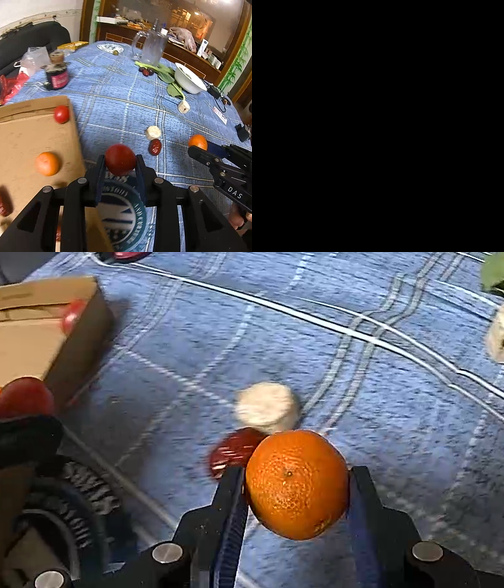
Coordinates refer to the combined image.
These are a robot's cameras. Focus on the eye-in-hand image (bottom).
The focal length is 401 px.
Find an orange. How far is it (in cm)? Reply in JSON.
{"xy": [296, 486], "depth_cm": 10.4}
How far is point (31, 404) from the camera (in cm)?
14.2
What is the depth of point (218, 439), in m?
0.20
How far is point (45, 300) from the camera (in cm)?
28.0
